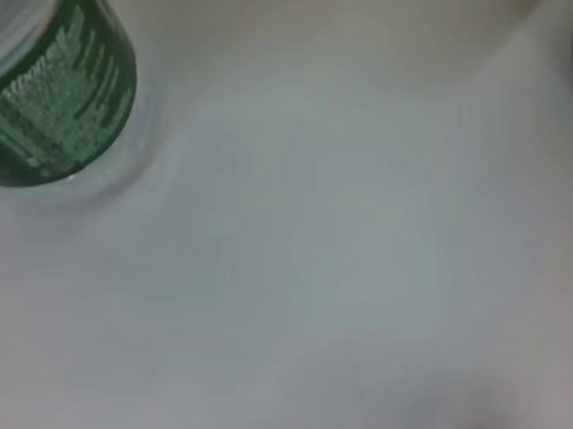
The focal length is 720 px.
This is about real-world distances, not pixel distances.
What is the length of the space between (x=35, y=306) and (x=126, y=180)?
1.79 inches

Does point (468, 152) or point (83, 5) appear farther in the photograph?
point (468, 152)

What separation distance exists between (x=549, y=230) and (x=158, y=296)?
0.379 ft

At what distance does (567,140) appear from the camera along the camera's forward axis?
0.218 m

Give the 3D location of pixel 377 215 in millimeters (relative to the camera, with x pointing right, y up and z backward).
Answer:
(27, 0, -215)

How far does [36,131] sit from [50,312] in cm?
6.9

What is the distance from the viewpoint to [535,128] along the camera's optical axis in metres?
0.219

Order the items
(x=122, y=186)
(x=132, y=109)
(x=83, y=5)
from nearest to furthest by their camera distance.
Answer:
(x=83, y=5) → (x=132, y=109) → (x=122, y=186)

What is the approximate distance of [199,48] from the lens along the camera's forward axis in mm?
233

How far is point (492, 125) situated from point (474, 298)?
0.176 ft

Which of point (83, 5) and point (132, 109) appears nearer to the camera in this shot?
point (83, 5)

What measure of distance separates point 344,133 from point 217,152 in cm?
3.9

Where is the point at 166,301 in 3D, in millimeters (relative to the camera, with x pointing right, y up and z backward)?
(-35, -25, -212)

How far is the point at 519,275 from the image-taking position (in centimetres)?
20.8

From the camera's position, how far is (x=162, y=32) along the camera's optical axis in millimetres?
235

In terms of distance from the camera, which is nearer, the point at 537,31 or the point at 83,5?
the point at 83,5

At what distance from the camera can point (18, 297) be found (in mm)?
215

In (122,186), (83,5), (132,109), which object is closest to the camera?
(83,5)

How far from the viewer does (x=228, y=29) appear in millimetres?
234

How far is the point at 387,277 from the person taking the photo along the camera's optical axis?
0.210 metres

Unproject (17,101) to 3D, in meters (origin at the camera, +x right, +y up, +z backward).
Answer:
(-0.055, 0.023, -0.153)

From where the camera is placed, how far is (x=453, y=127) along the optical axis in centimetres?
22.1
